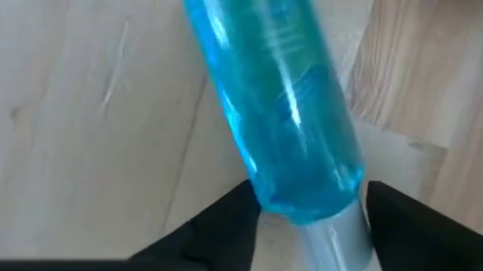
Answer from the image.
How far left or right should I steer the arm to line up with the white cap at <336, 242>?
Right by 0.5 cm
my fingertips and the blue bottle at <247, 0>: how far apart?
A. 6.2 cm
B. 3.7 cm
A
